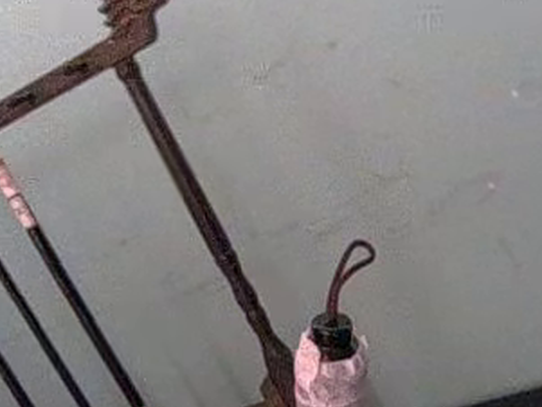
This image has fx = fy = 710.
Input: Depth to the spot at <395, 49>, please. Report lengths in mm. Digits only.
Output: 460
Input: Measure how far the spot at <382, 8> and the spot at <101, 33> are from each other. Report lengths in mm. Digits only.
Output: 202
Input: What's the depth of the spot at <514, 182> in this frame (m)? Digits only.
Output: 0.468
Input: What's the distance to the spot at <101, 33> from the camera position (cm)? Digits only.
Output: 51.6
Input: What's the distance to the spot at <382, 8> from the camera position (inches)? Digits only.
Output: 17.9
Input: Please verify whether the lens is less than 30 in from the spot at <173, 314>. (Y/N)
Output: Y
